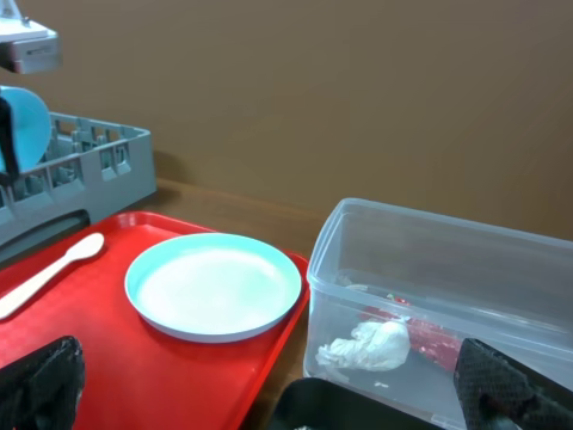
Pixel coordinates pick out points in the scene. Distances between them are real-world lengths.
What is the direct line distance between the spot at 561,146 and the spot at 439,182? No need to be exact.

6 in

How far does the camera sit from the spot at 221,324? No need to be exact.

14 in

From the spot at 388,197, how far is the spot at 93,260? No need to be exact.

16 in

